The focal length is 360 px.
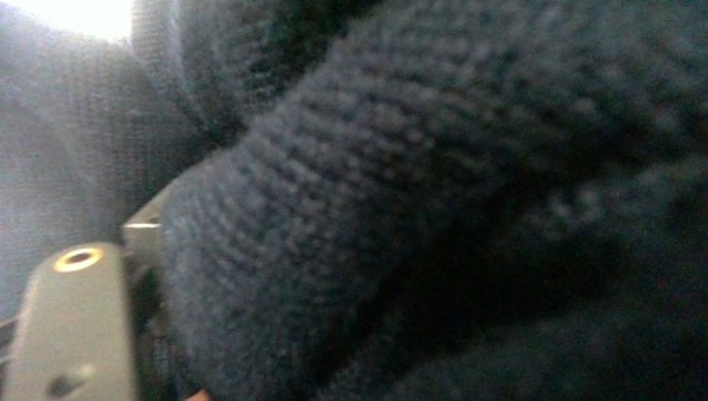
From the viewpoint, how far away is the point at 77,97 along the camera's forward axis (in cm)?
11.4

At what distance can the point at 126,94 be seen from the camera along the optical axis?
0.116 meters

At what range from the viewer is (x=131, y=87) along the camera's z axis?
0.381 feet

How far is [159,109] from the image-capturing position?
0.118 metres
